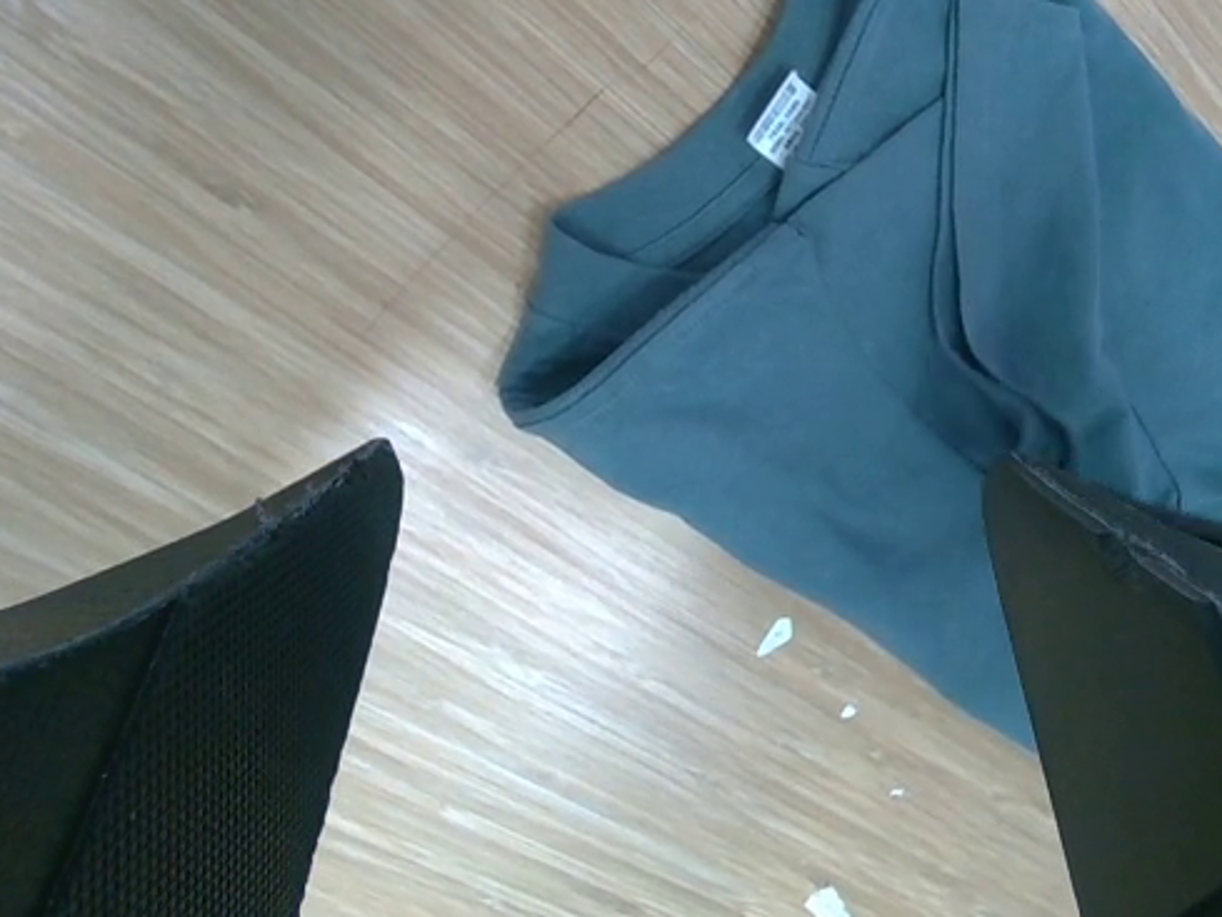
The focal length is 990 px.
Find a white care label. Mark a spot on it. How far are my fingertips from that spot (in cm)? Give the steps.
Where the fingertips would meet: pixel (700, 465), depth ≈ 14.9 cm
White care label: pixel (778, 128), depth ≈ 31.1 cm
Ahead = object depth − fingertip depth = 31.1 − 14.9 = 16.2 cm
Right of the fingertips ≈ 2.1 cm
Down from the fingertips ≈ -8.7 cm
Distance = √(ahead² + right² + down²) = √(16.2² + 2.1² + (-8.7)²) = 18.5 cm
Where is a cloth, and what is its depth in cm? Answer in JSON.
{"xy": [1005, 253], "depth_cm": 34.7}
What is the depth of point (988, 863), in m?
0.41
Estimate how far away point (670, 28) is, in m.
0.30
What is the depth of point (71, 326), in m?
0.26
